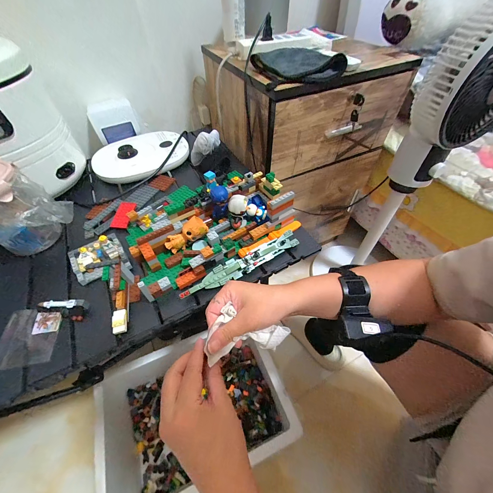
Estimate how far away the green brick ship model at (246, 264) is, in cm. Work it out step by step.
Edges: (180, 296), (297, 238)
Physical span ≈ 21.9 cm
Span in the image = √((297 - 180)² + (296 - 238)²) = 131 px
Focal length ≈ 230 px
Depth = focal length · physical span / span in the image = 230 · 21.9 / 131 = 38.5 cm
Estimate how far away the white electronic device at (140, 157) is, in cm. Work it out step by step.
Edges: (93, 172), (188, 142)
Physical span ≈ 25.0 cm
Span in the image = √((188 - 93)² + (172 - 142)²) = 100 px
Depth = focal length · physical span / span in the image = 230 · 25.0 / 100 = 57.5 cm
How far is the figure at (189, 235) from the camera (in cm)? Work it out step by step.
Edges: (168, 250), (203, 221)
Physical span ≈ 8.0 cm
Span in the image = √((203 - 168)² + (250 - 221)²) = 45 px
Depth = focal length · physical span / span in the image = 230 · 8.0 / 45 = 40.9 cm
